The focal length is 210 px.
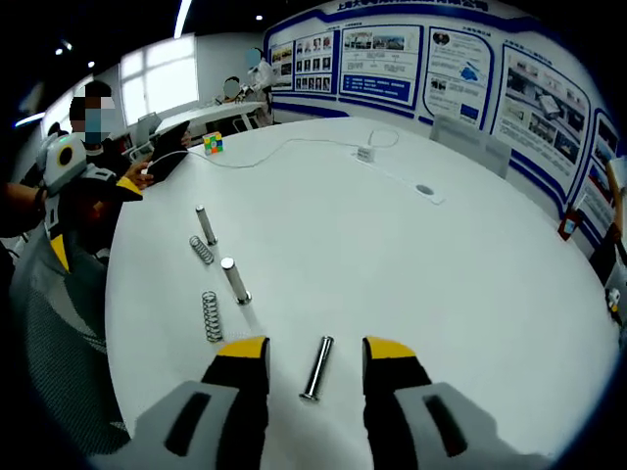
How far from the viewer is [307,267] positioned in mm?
228

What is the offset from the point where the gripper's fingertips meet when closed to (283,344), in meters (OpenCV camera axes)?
(-0.033, 0.029, 0.039)

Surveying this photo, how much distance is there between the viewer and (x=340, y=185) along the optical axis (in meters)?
0.368

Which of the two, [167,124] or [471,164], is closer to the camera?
[471,164]

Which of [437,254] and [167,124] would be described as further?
[167,124]

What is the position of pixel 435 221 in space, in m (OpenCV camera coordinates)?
(0.197, -0.033, 0.303)

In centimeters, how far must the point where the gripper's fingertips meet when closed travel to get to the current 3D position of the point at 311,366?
5.1

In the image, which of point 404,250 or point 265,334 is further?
point 404,250

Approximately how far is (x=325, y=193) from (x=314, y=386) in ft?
0.950

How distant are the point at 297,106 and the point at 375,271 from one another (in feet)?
12.411

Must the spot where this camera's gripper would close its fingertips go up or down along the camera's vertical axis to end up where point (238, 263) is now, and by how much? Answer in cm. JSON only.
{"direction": "up", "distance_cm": 3.6}

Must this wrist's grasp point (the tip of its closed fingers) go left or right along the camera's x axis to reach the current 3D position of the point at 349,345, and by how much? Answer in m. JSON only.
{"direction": "right", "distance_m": 0.024}

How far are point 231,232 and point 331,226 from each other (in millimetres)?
138

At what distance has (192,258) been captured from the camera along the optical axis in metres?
0.231

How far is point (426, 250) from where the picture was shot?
25.5 centimetres

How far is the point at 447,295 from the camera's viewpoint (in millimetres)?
201

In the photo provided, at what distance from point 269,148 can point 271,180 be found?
8.27 inches

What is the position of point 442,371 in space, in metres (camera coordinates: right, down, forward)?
(0.118, 0.122, 0.139)

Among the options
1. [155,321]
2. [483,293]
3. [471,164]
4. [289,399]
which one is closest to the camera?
[289,399]

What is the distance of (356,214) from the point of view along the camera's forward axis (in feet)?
0.994

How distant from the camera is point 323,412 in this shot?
4.75 inches

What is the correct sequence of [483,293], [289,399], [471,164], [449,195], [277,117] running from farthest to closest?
[277,117]
[471,164]
[449,195]
[483,293]
[289,399]

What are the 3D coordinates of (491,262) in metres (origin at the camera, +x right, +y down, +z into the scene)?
(0.273, 0.033, 0.237)

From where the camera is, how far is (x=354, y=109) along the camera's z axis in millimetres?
2252

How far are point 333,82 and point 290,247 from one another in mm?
2990

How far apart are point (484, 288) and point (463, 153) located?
2.725 feet

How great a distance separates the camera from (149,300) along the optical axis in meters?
0.179
